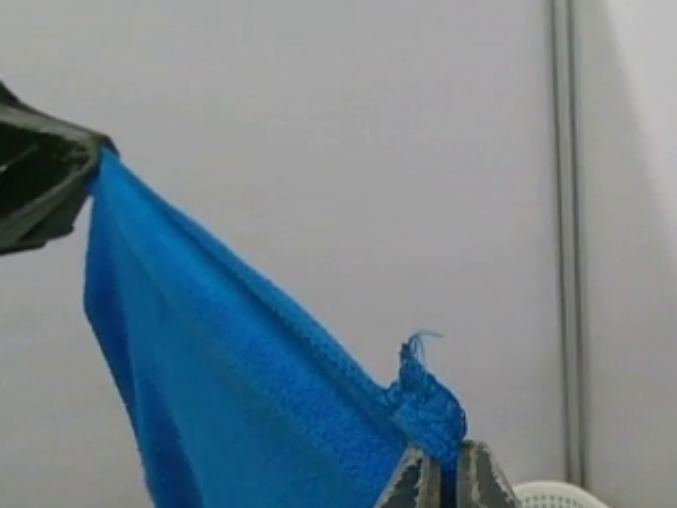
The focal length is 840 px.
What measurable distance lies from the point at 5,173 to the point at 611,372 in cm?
86.9

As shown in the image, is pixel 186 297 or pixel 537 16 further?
pixel 537 16

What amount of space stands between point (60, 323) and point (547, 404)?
64.8 cm

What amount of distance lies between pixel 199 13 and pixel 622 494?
812 mm

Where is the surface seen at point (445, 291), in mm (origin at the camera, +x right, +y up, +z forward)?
(135, -47, 1050)

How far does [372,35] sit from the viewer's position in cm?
95.3

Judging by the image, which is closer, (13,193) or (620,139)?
(13,193)

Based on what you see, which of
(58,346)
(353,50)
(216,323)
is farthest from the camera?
(353,50)

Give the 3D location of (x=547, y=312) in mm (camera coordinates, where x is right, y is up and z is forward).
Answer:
(286, -79, 1123)

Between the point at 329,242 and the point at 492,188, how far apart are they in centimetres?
22.6

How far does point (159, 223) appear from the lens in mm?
295

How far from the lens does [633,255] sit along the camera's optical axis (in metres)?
1.01

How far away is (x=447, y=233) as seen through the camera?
3.401 feet

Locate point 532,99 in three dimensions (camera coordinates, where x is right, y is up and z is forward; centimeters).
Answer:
(24.4, 19.4, 105.0)

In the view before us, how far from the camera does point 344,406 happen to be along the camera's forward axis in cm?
18.4

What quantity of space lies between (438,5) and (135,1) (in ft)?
1.08

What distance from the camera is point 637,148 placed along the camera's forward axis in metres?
0.97

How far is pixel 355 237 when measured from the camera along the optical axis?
988 mm

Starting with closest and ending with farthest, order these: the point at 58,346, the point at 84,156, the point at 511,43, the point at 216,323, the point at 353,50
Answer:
the point at 216,323 → the point at 84,156 → the point at 58,346 → the point at 353,50 → the point at 511,43

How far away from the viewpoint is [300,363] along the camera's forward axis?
0.665 ft

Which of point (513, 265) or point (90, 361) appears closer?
point (90, 361)

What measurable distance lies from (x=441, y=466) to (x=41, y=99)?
2.620 ft

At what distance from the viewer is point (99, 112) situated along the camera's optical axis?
0.87m
